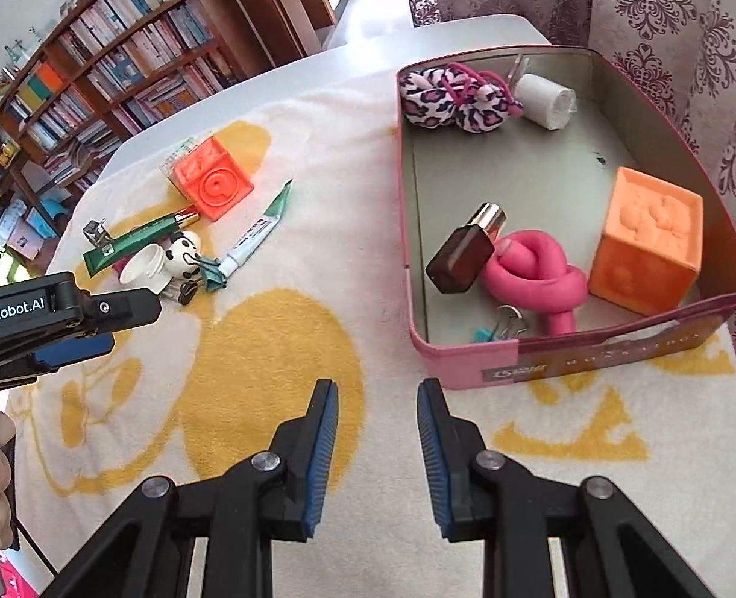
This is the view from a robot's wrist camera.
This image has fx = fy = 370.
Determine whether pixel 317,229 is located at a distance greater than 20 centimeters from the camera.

Yes

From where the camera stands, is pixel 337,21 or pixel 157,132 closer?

pixel 157,132

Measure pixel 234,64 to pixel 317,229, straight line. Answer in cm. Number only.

126.7

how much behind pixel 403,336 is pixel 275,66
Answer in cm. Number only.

113.2

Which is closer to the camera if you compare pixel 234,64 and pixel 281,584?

pixel 281,584

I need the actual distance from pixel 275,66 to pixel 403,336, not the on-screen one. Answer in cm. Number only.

159.2

